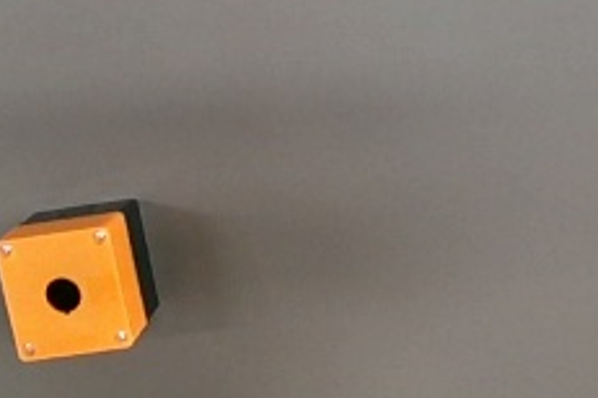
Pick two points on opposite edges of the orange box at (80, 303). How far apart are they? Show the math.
True size ≈ 8.8 cm
Endpoints: (63, 211), (90, 353)
Size in pixels = √((90 - 63)² + (353 - 211)²) = 145 px
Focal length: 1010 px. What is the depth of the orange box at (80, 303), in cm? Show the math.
Distance = focal length × true size / size in pixels = 1010 × 8.8 / 145 = 61.3 cm
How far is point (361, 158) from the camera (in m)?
0.651
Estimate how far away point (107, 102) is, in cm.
64.6
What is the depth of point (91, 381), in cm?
68.0
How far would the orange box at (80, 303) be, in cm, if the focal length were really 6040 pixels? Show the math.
Distance = focal length × true size / size in pixels = 6040 × 8.8 / 145 = 366.6 cm
